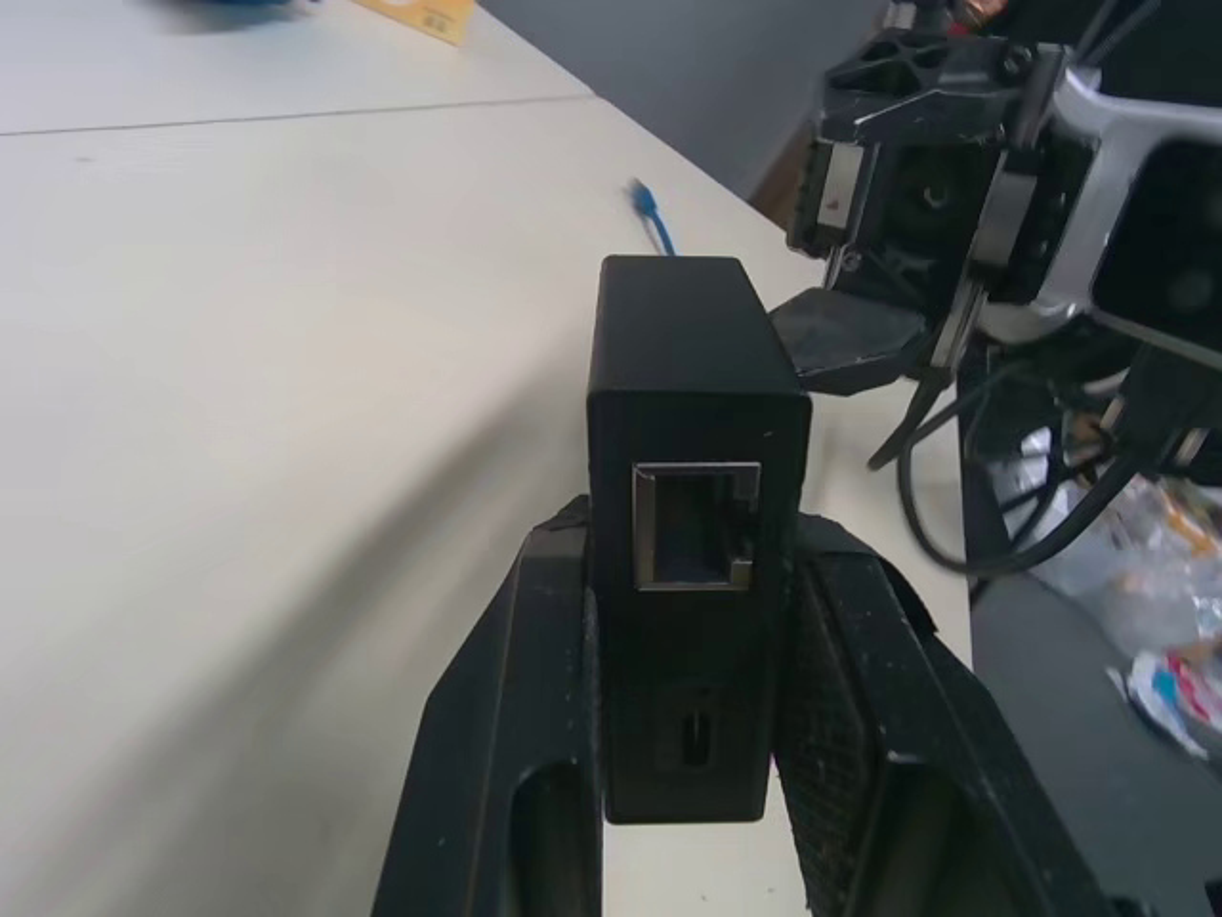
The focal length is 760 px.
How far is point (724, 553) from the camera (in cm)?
7.3
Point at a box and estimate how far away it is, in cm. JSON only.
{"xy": [692, 495], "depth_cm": 7.1}
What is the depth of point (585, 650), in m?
0.066
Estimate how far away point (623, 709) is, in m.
0.079
